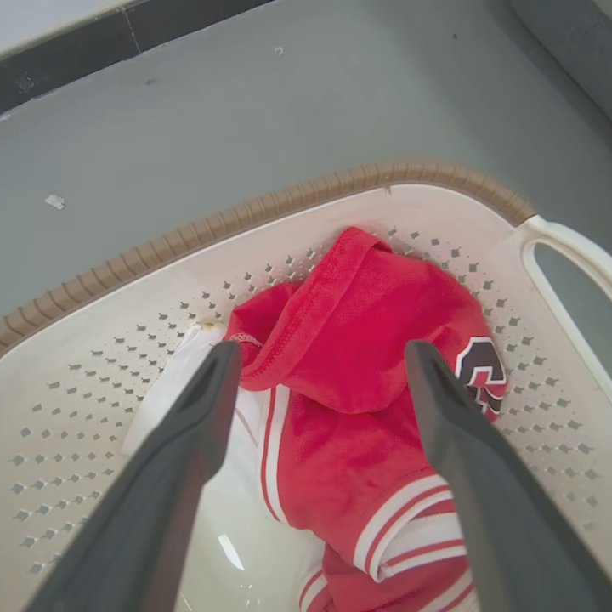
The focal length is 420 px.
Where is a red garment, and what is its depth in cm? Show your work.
Location: (354, 487)
Edge pixels: (339, 239), (414, 566)
Size in the image = sqrt((414 - 339)^2 + (566 - 239)^2) = 335 px
Physical size: about 17.0 cm
Distance from the camera = focal length * physical size / size in the image = 420 * 17.0 / 335 = 21.3 cm
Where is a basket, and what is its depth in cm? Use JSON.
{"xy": [32, 400], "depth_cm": 21.8}
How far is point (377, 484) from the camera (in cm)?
21.9
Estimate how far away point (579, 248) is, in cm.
16.9
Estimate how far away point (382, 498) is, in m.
0.214
